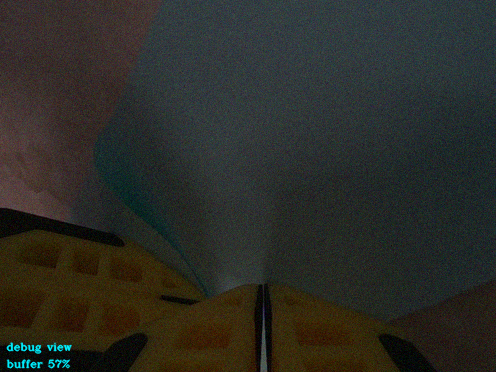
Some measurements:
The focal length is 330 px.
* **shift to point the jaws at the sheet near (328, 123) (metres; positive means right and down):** [0.01, -0.05]
